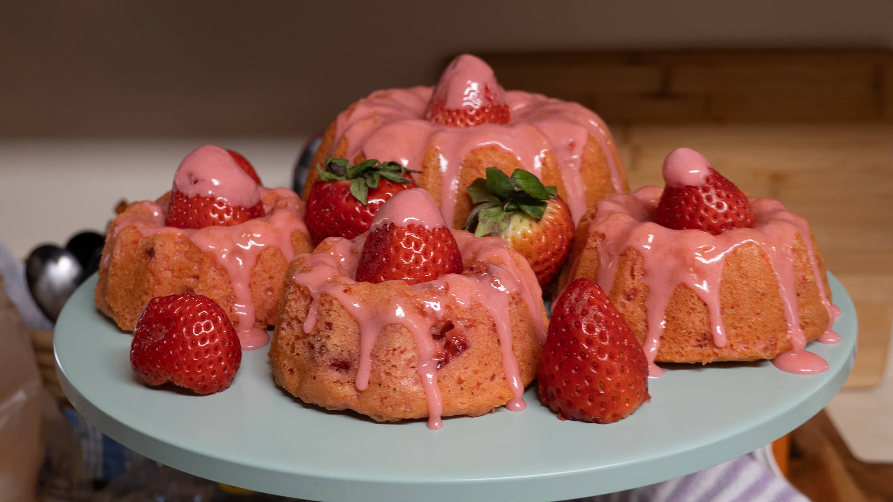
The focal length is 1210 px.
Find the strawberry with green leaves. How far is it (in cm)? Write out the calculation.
Pixel: (523, 219)
Opposite edges: (479, 177), (566, 257)
Apparent size = sqrt((566 - 479)^2 + (257 - 177)^2) = 118 px
Physical size: about 4.1 cm
Distance = focal length * physical size / apparent size = 1210 * 4.1 / 118 = 42.0 cm
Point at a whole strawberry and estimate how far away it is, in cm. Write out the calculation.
Pixel: (590, 359)
Opposite edges: (574, 281), (605, 422)
Apparent size = sqrt((605 - 574)^2 + (422 - 281)^2) = 144 px
Physical size: about 4.3 cm
Distance = focal length * physical size / apparent size = 1210 * 4.3 / 144 = 36.1 cm
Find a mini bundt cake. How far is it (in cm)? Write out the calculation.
Pixel: (478, 137)
Opposite edges: (333, 124), (617, 156)
Apparent size = sqrt((617 - 333)^2 + (156 - 124)^2) = 286 px
Physical size: about 10.7 cm
Distance = focal length * physical size / apparent size = 1210 * 10.7 / 286 = 45.3 cm
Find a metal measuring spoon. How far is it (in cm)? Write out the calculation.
Pixel: (52, 277)
Opposite edges: (52, 320), (53, 245)
Apparent size = sqrt((53 - 52)^2 + (320 - 245)^2) = 75 px
Physical size: about 3.3 cm
Distance = focal length * physical size / apparent size = 1210 * 3.3 / 75 = 53.2 cm
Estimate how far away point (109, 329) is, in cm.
42.3
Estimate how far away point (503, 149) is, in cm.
43.5
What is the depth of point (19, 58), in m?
0.636
